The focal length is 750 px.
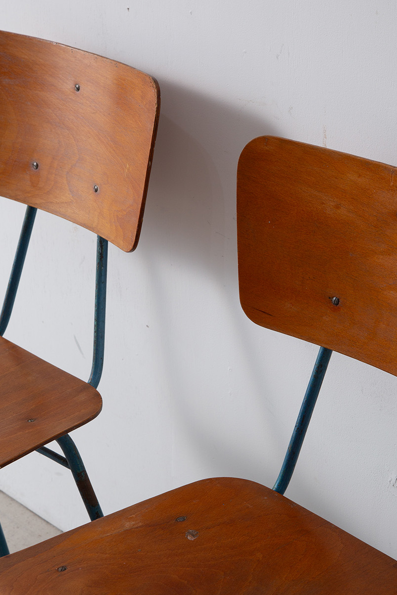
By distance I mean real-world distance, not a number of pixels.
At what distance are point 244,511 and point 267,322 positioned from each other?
24 centimetres

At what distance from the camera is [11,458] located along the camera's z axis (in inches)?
36.6

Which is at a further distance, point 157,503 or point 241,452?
point 241,452

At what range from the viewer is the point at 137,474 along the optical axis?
141cm

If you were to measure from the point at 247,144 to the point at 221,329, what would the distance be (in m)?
0.34

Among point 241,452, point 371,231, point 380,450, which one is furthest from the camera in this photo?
point 241,452

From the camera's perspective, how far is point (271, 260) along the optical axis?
0.95 metres

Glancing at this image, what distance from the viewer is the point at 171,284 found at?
1.20 meters

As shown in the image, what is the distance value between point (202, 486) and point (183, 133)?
50 cm

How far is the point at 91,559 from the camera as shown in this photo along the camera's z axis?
835 millimetres

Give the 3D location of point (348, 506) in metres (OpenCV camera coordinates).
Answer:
(0.22, 0.31, 1.10)

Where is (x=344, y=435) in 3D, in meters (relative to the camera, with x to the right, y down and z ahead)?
(0.21, 0.19, 1.06)

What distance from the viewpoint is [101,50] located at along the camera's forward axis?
116 centimetres

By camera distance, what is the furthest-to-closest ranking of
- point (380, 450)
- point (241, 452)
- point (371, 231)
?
1. point (241, 452)
2. point (380, 450)
3. point (371, 231)

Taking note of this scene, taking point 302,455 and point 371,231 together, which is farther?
point 302,455

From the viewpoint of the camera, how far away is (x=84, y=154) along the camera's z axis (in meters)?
1.10

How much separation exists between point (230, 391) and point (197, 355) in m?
0.08

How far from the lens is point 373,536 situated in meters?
1.08

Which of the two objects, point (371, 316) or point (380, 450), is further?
point (380, 450)

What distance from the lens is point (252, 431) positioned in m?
1.18

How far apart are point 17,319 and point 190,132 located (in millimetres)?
629

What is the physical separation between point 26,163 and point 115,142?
0.67ft

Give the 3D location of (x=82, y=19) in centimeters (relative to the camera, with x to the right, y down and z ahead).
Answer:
(-18, -43, 116)
